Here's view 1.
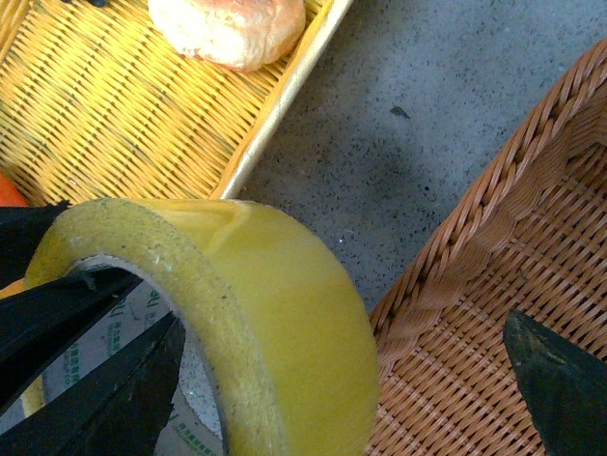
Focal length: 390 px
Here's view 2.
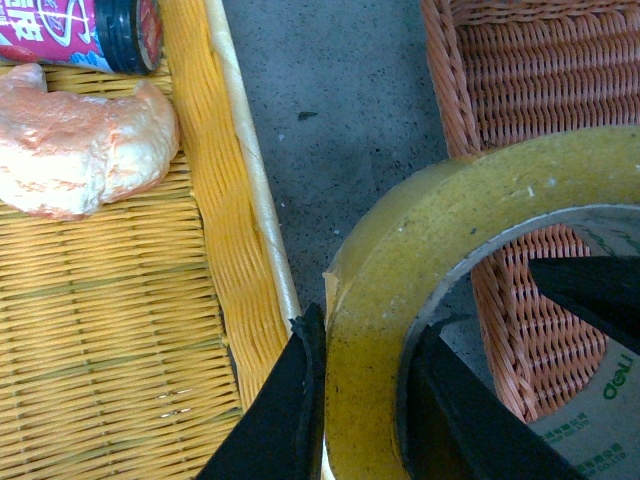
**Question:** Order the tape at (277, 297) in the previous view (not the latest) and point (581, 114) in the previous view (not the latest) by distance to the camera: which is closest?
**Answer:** tape at (277, 297) in the previous view (not the latest)

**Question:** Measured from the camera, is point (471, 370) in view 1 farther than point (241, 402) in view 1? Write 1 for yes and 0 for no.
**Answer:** 1

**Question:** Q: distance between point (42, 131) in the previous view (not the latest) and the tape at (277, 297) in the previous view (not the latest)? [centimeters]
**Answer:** 31.5

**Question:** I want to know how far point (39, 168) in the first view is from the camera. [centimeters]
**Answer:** 31.0

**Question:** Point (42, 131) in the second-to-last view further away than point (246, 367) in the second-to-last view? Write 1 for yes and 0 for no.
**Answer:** 1

